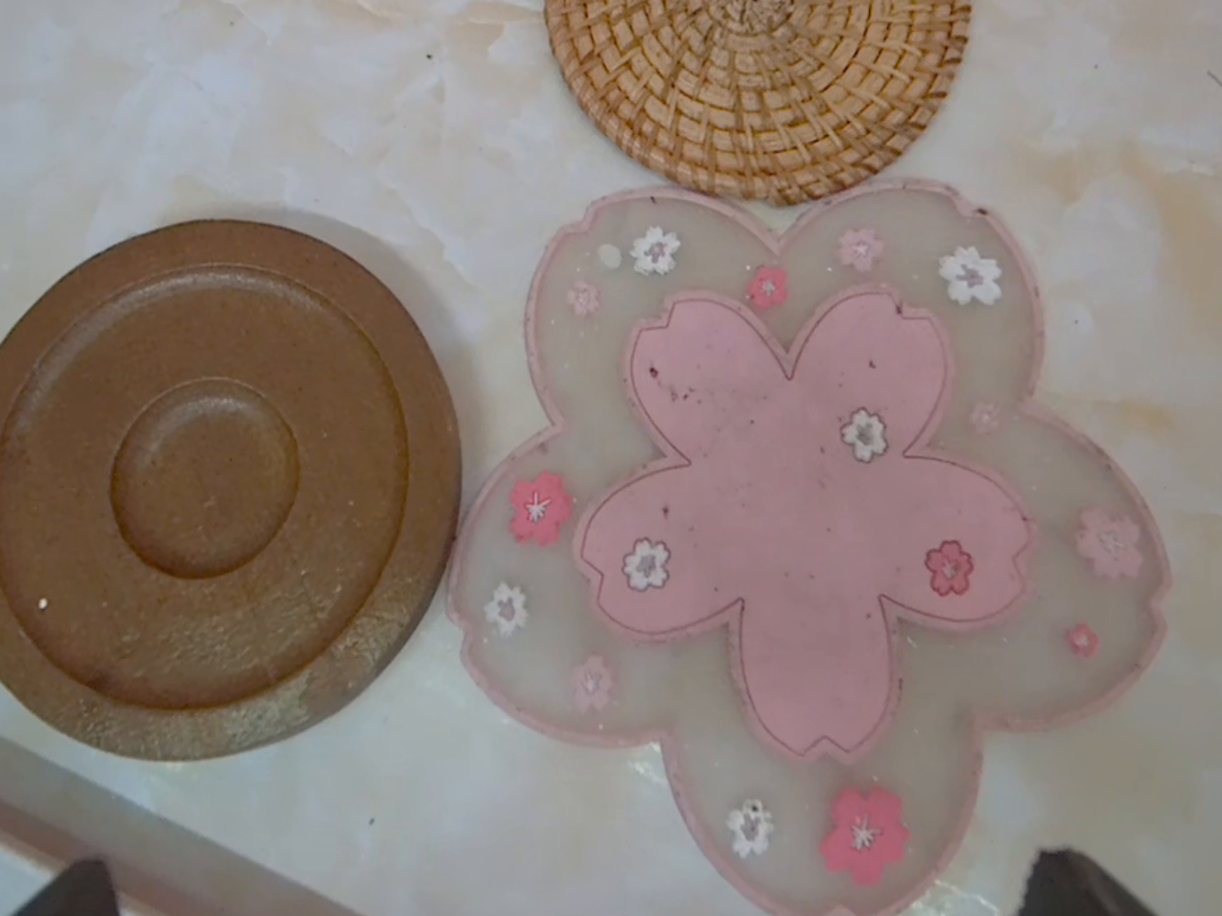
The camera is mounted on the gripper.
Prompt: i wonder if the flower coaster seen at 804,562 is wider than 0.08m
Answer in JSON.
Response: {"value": true}

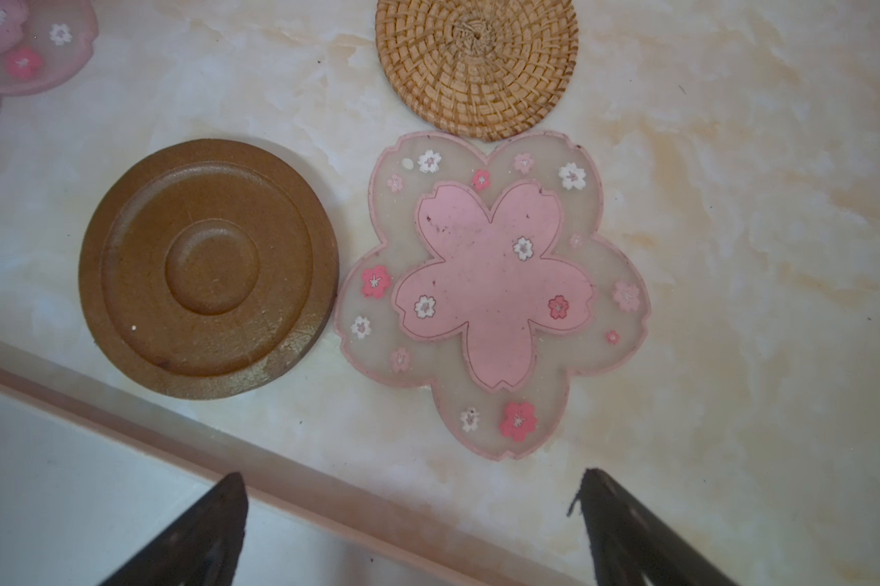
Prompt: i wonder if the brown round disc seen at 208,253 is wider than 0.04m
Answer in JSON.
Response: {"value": true}

